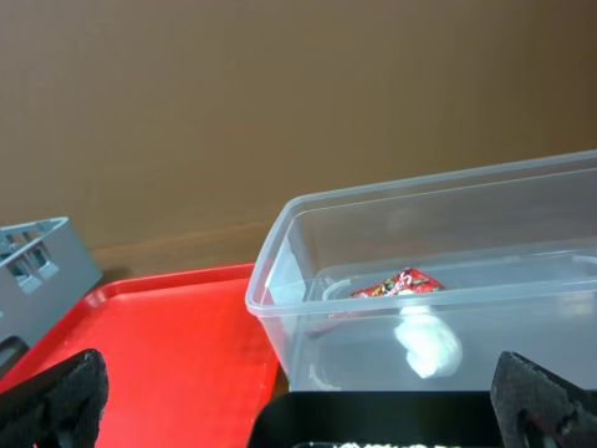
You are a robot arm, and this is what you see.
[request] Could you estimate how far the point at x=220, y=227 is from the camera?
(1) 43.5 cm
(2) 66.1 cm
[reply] 2
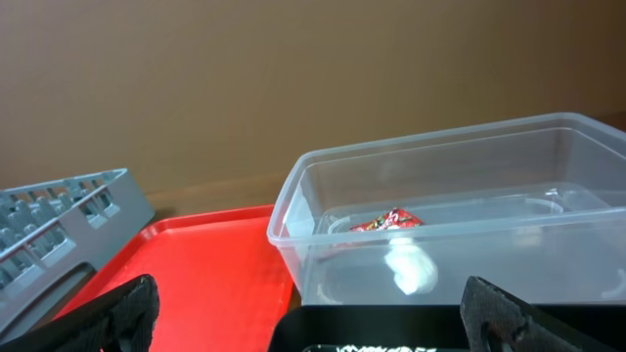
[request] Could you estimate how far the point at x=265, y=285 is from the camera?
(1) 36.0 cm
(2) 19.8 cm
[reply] 1
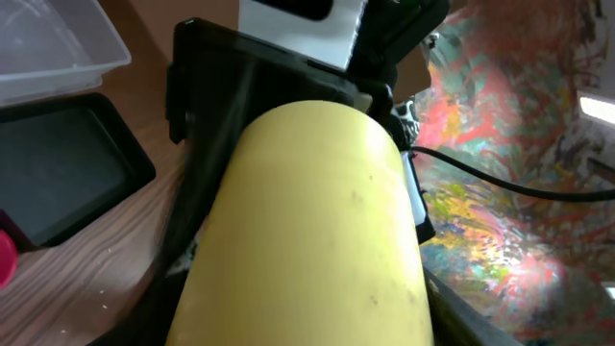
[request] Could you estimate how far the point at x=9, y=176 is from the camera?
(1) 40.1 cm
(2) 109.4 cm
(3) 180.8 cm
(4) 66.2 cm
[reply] 1
